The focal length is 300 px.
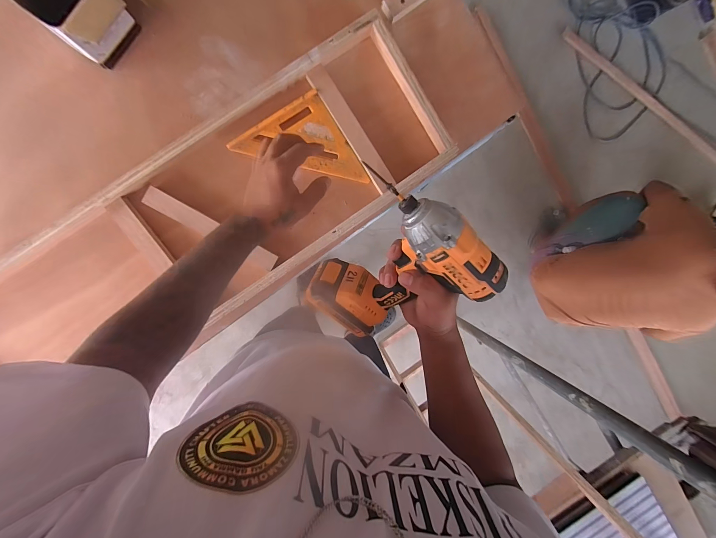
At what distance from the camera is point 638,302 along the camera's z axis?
1.060 metres

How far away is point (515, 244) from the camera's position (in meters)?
1.569

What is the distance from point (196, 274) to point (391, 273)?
9.34 inches

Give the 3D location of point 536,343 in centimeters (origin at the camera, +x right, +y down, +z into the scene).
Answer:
(98.1, 40.9, 165.7)

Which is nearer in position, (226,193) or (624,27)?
(226,193)

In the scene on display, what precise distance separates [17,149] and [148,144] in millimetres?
195

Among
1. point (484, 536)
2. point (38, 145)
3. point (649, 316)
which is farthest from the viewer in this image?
point (649, 316)

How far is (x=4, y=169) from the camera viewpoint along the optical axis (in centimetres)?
49.6

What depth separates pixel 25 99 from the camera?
48.6 centimetres

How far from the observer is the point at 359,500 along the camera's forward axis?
0.703 ft

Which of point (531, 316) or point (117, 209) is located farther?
point (531, 316)

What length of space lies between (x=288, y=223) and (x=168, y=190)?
27.4 cm

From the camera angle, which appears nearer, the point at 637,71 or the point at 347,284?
the point at 347,284

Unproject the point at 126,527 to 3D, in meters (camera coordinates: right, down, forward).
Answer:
(-0.116, 0.129, 0.151)

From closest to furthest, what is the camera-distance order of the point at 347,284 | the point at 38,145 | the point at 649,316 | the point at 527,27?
the point at 347,284 → the point at 38,145 → the point at 649,316 → the point at 527,27

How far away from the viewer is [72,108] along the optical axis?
1.615 ft

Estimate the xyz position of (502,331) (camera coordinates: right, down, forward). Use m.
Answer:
(0.775, 0.336, 1.616)

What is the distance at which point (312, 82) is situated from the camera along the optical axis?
525 mm

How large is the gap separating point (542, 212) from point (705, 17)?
1.257 meters

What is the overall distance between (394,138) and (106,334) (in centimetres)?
51.4

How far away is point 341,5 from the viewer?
0.535m

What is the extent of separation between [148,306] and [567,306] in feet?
4.790

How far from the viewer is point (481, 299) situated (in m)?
0.334
